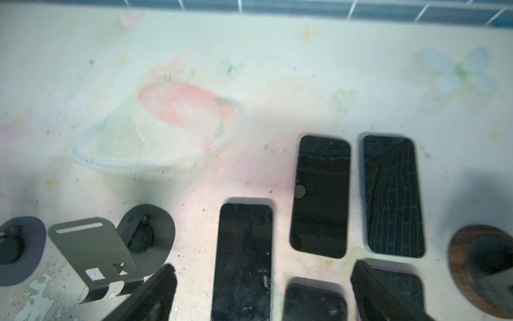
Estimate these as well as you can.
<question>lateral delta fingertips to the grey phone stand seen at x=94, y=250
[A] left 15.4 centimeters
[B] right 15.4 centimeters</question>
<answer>[A] left 15.4 centimeters</answer>
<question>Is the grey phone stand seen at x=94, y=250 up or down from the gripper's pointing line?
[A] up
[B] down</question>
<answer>[B] down</answer>
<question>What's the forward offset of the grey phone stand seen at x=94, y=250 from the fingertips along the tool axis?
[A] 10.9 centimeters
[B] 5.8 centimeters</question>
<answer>[B] 5.8 centimeters</answer>
